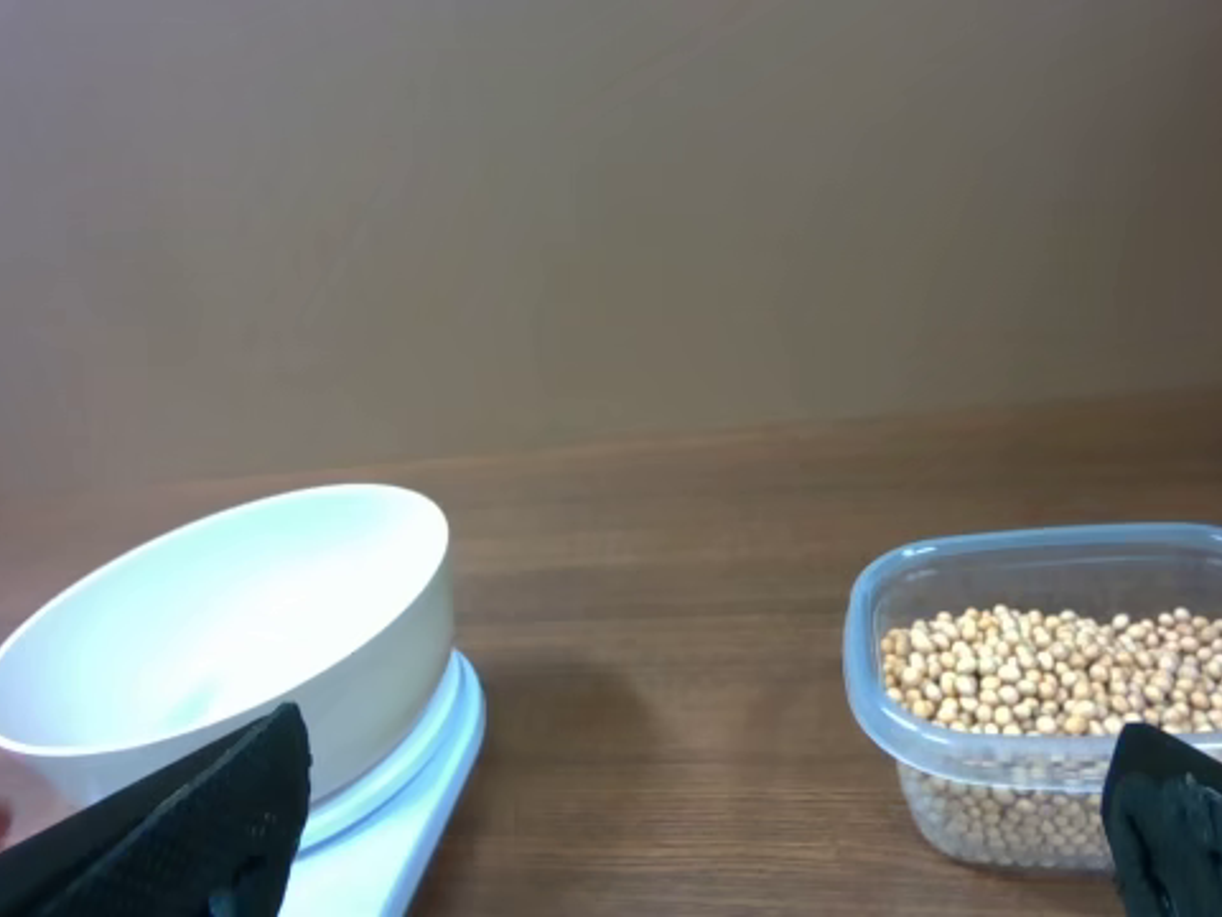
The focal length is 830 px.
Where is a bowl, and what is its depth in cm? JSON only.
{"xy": [273, 607], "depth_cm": 38.8}
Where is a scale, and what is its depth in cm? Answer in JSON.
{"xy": [375, 826], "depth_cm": 30.5}
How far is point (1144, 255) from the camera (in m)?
0.551
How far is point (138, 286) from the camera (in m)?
0.639
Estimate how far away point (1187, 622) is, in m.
0.310
